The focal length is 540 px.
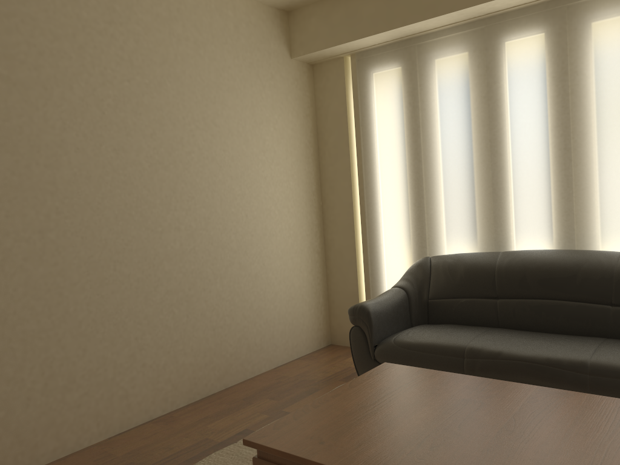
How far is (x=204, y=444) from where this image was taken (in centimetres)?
309

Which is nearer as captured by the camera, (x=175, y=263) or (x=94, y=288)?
(x=94, y=288)

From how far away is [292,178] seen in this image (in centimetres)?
467

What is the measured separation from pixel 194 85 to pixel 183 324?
1.70m

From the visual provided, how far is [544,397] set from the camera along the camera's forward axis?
2.21 metres

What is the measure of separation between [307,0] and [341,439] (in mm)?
3622

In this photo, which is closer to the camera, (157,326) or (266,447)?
(266,447)

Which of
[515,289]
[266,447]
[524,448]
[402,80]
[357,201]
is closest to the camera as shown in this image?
[524,448]

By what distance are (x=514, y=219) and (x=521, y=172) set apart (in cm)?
34

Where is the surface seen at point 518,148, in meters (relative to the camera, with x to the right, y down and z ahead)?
(1.49, -0.60, 3.83)

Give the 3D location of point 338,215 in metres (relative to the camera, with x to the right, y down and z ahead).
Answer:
(0.26, -0.16, 4.88)

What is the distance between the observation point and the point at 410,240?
4.43 meters

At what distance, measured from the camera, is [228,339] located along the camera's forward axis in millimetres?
4050

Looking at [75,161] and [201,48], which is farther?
[201,48]

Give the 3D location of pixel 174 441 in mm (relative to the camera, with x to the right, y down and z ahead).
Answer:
(-797, 1229, 3163)

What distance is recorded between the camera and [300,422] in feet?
6.99

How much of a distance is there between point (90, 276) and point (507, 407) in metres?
2.39

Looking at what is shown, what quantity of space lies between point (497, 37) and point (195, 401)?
3372 mm

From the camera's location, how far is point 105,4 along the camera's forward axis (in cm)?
331

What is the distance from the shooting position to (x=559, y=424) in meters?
1.96

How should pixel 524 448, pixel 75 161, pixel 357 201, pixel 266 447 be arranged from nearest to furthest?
pixel 524 448 < pixel 266 447 < pixel 75 161 < pixel 357 201

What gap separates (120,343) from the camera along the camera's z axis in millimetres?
3343

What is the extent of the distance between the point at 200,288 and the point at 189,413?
851mm
